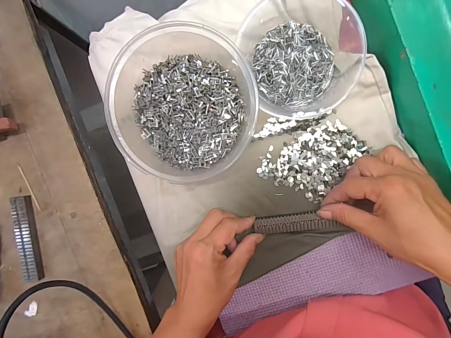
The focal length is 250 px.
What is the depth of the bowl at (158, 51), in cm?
25.0
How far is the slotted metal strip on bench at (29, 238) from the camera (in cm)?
28.2
